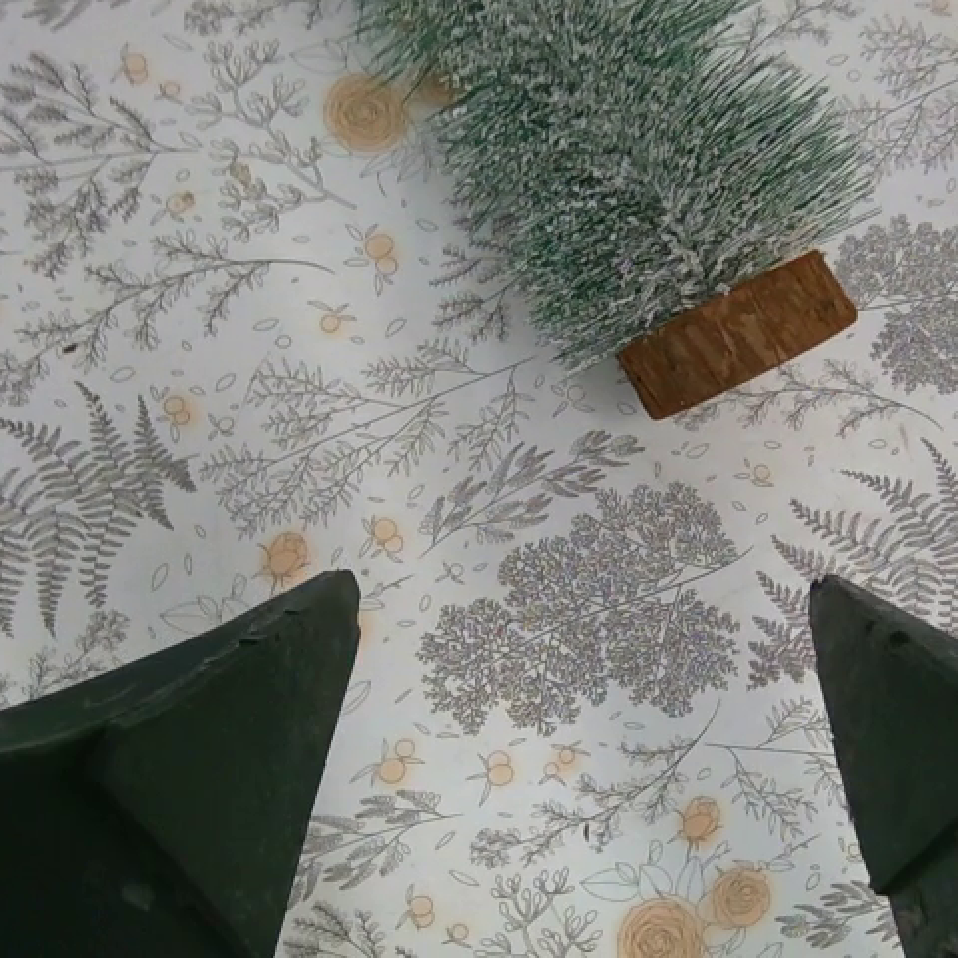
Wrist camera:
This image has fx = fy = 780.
Which of the tree at pixel (651, 160) and the floral cloth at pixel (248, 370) sits nearer to my fingertips?
the tree
